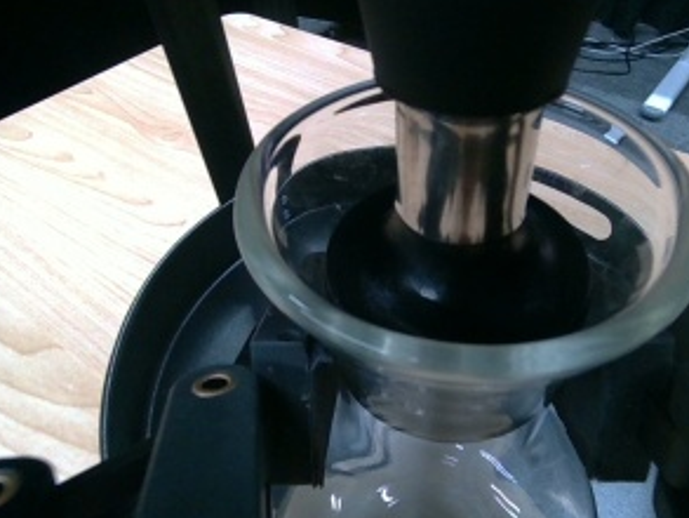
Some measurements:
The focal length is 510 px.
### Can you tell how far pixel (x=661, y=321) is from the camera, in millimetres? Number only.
61

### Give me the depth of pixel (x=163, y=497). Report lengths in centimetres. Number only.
5.4

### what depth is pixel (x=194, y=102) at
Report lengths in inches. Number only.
8.8

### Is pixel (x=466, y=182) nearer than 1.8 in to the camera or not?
No.

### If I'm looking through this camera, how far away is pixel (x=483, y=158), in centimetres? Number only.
5.9

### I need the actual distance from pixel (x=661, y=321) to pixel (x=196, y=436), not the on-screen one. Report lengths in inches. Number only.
2.3

